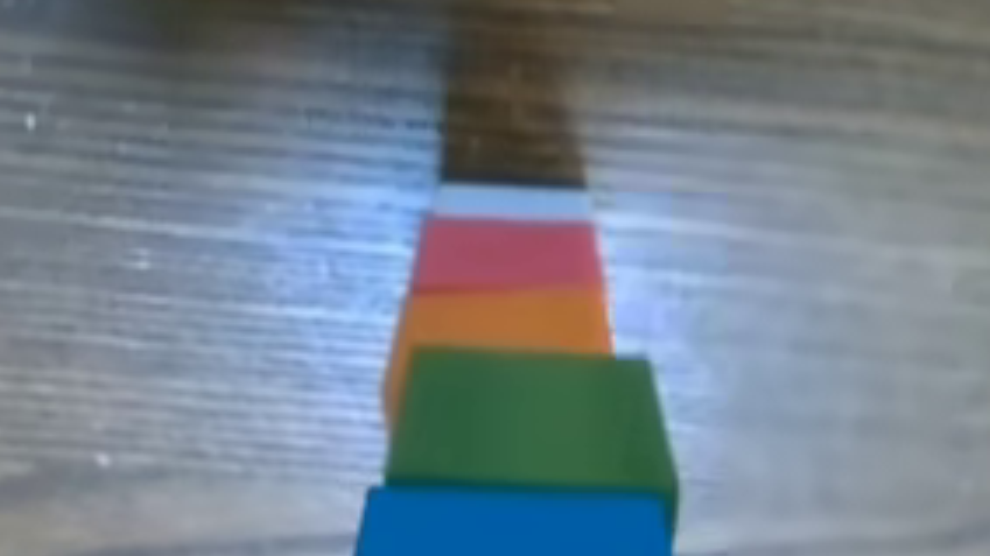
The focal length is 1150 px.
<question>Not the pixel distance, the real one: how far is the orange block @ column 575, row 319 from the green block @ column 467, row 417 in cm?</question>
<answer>3 centimetres</answer>
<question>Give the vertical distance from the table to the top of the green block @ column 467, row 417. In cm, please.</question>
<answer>10 centimetres</answer>
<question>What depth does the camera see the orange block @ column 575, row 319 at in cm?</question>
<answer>14 centimetres</answer>
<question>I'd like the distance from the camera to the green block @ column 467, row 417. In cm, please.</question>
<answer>12 centimetres</answer>
